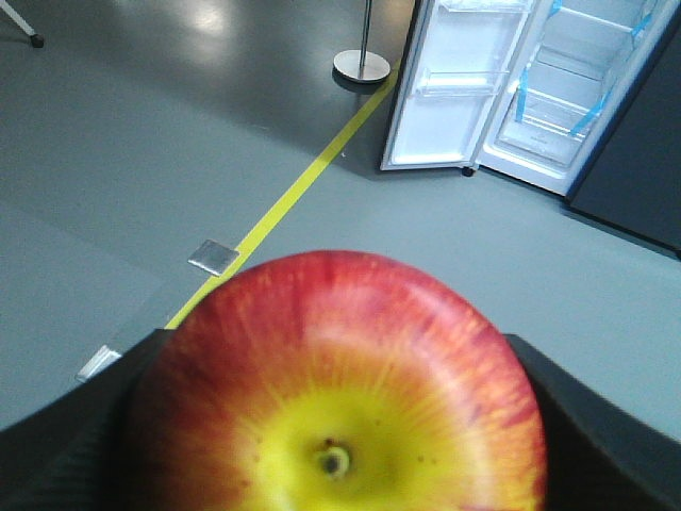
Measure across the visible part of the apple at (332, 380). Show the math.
Actual size ≈ 6.8 cm
Opposite edges: (139, 380), (527, 380)
Size in the image = 527 − 139 = 388 px
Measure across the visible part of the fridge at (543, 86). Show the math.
Actual size ≈ 73.9 cm
Opposite edges: (401, 67), (626, 98)
Size in the image = √((626 − 401)² + (98 − 67)²) = 227 px
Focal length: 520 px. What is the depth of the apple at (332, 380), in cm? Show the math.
Distance from the camera = focal length × actual size ÷ size in the image = 520 × 6.8 ÷ 388 = 9.1 cm
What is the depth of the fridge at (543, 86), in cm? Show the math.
Distance from the camera = focal length × actual size ÷ size in the image = 520 × 73.9 ÷ 227 = 169.3 cm
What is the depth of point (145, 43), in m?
2.487
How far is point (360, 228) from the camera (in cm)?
179.2
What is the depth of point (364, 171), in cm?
200.3
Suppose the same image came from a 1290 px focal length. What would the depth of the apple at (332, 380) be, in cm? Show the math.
Distance from the camera = focal length × actual size ÷ size in the image = 1290 × 6.8 ÷ 388 = 22.6 cm
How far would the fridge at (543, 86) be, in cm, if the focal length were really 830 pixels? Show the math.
Distance from the camera = focal length × actual size ÷ size in the image = 830 × 73.9 ÷ 227 = 270.2 cm
